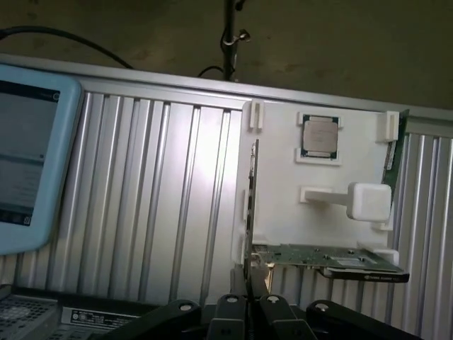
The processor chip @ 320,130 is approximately 4.3 cm in width.
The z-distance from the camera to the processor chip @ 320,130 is 34.2 cm.
